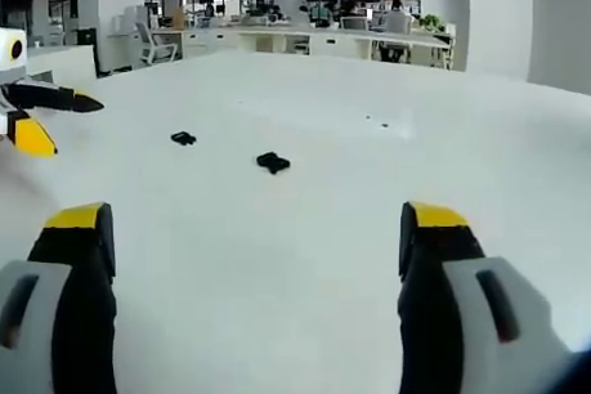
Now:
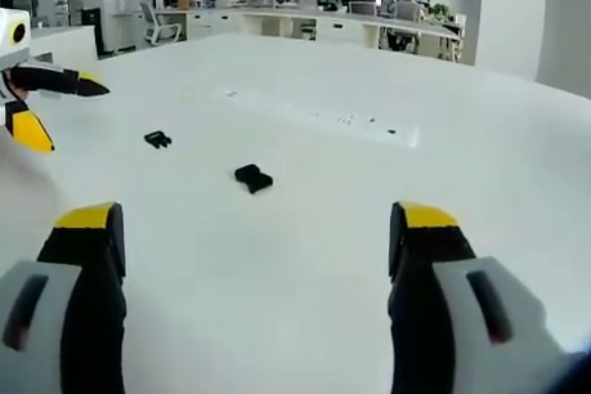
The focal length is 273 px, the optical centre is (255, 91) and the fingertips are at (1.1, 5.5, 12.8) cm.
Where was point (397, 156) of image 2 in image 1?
[399, 153]
